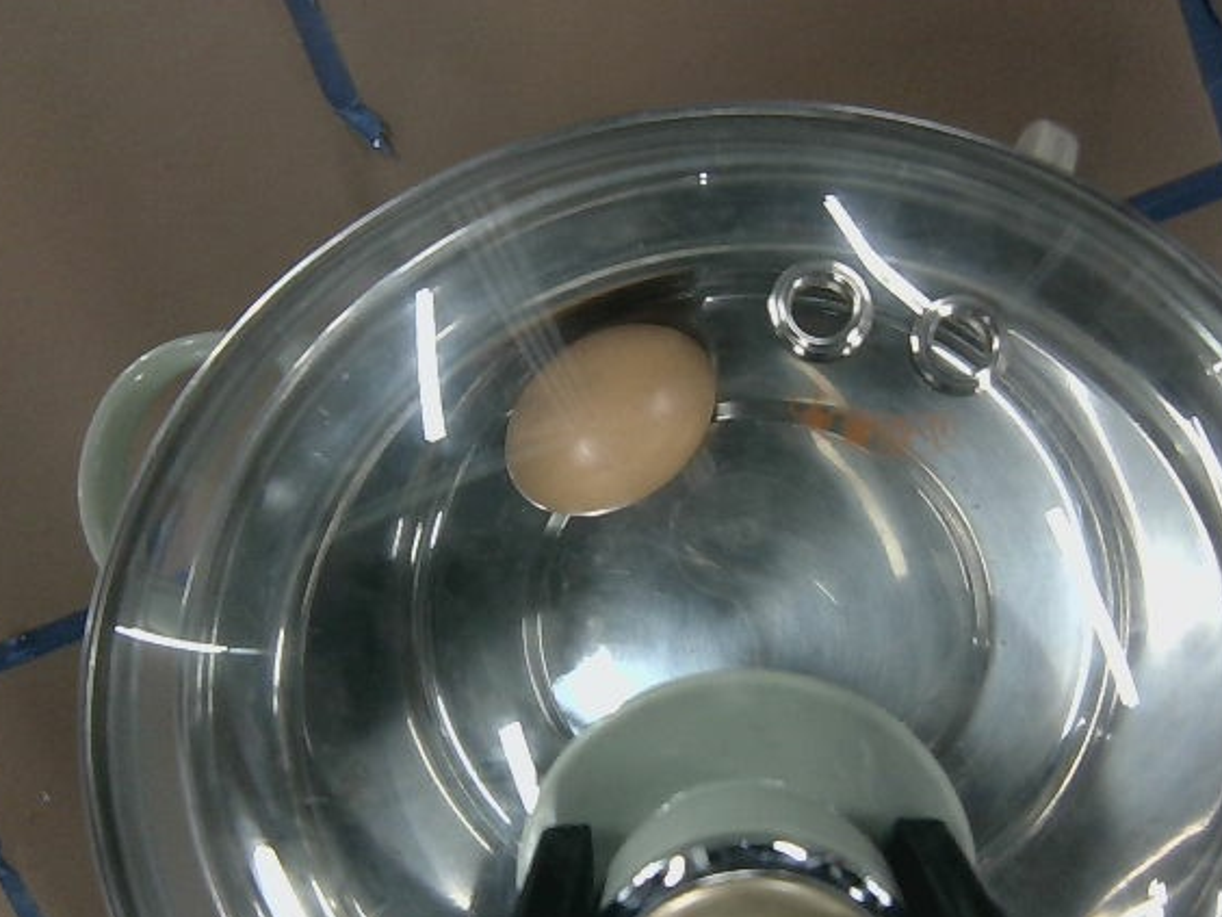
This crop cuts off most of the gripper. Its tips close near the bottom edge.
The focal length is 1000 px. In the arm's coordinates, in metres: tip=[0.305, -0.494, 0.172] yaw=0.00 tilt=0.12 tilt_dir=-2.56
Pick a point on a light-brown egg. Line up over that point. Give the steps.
Light-brown egg: pixel (609, 421)
Spot straight below the gripper: (741, 884)
Error right in the image ≈ -0.035 m
Error up in the image ≈ 0.067 m
Image right, in the arm's axes = (cos(yaw), sin(yaw)) = (cos(0.00), sin(0.00)) = (1.000, 0.000)
Image up, in the arm's axes = (-sin(yaw), cos(yaw)) = (0.000, 1.000)
Move = error right × image right + error up × image up = -0.035 × (1.000, 0.000) + 0.067 × (0.000, 1.000) = (-0.035, 0.067) m
New position = tip + move = (0.305, -0.494) + (-0.035, 0.067) = (0.270, -0.427) m
Length of the move = √((-0.035)² + 0.067²) = 0.076 m
Already lined up (within 0.02 m)? 0.076 ≥ 0.02, so no
